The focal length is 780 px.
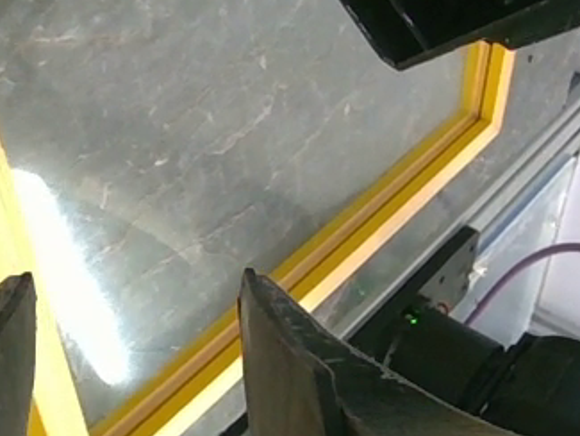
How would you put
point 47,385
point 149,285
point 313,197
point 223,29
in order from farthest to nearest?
point 313,197
point 149,285
point 223,29
point 47,385

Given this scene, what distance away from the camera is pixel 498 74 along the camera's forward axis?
464 mm

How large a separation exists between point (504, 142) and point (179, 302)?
32.7cm

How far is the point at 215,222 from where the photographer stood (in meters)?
0.32

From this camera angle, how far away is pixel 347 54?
352 millimetres

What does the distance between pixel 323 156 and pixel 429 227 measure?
0.577 feet

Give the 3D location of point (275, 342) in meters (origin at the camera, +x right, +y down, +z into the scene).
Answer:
(-0.002, 0.017, 0.111)

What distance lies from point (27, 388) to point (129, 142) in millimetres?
142

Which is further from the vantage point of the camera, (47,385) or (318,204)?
(318,204)

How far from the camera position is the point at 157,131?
0.27 m

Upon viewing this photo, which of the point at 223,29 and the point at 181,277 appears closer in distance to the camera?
the point at 223,29

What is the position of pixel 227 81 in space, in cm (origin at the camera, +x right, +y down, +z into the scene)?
(-2.4, -5.1, 29.0)

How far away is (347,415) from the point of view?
0.09m

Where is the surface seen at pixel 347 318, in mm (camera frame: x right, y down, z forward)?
(32, 61, 484)

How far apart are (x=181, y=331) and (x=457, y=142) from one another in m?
0.21

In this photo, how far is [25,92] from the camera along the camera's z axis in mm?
214

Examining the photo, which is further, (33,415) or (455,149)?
(455,149)

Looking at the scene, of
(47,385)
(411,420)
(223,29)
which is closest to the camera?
(411,420)

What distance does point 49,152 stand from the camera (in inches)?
9.10

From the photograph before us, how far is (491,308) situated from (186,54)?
512 mm

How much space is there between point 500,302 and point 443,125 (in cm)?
30.5

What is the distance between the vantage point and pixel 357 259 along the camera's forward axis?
1.336 ft

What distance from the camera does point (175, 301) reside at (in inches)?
12.72
